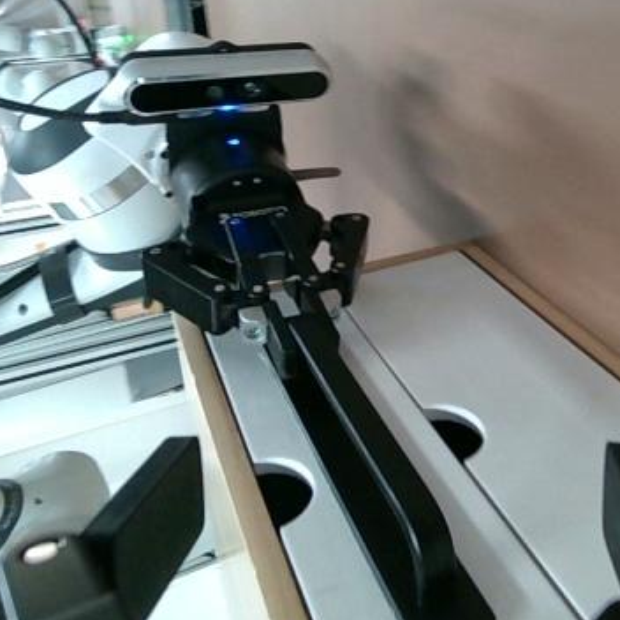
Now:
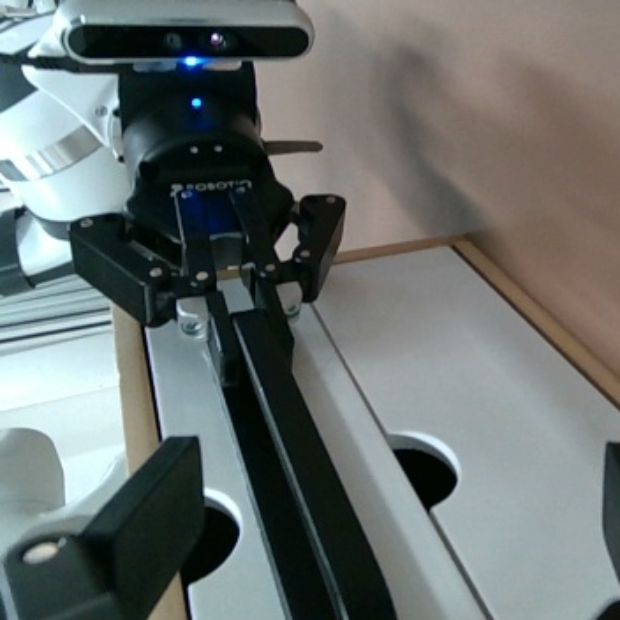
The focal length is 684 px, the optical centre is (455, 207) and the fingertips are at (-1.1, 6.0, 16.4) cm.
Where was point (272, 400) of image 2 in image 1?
[332, 383]
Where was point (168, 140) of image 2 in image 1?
[214, 176]
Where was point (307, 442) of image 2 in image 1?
[367, 414]
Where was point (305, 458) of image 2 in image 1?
[367, 426]
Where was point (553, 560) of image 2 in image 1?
[566, 493]
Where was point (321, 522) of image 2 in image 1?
[384, 467]
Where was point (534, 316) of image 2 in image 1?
[538, 306]
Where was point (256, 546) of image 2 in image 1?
[328, 497]
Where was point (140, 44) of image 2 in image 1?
[187, 97]
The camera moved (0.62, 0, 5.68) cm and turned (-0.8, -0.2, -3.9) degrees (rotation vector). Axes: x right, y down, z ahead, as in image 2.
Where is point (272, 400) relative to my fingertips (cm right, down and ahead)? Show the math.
Match in image 1: (332, 383)
Lens distortion: small
With the camera's turn undone = (332, 383) rotated by (0.8, 0.2, 3.9) degrees = (324, 364)
Shift in x = 324 - 272 = 52 px
Pixels from centre = 324 - 455 = -131 px
Depth = (focal length * move right - pixels from centre * move ahead) / shift = (684 * 0.62 - (-131) * 5.68) / 52 = (424.08 - (-744.08)) / 52 = 1168.16 / 52 = 22.5 cm
Right of the camera = (x - centre x) * depth / focal length = (272 - 455) * 22.5 / 684 = -6.0 cm
Down from the camera = (y - centre y) * depth / focal length = (400 - 207) * 22.5 / 684 = 6.3 cm
From the fingertips = (right, down, depth) - fingertips = (-6.0, 6.3, 22.5) - (-1.1, 6.0, 16.4) = (-4.9, 0.3, 6.1) cm
Between the fingers? no
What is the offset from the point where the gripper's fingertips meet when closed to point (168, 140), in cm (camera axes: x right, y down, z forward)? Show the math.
Match in image 1: (214, 176)
Lens distortion: small
With the camera's turn undone = (214, 176) rotated by (0.8, 0.2, 3.9) degrees = (219, 150)
Shift in x = 219 - 168 = 51 px
Pixels from centre = 219 - 455 = -236 px
Depth = (focal length * move right - pixels from centre * move ahead) / shift = (684 * 0.62 - (-236) * 5.68) / 51 = (424.08 - (-1340.48)) / 51 = 1764.56 / 51 = 34.6 cm
Right of the camera = (x - centre x) * depth / focal length = (168 - 455) * 34.6 / 684 = -14.5 cm
Down from the camera = (y - centre y) * depth / focal length = (140 - 207) * 34.6 / 684 = -3.4 cm
From the fingertips = (right, down, depth) - fingertips = (-14.5, -3.4, 34.6) - (-1.1, 6.0, 16.4) = (-13.4, -9.4, 18.2) cm
Between the fingers? no
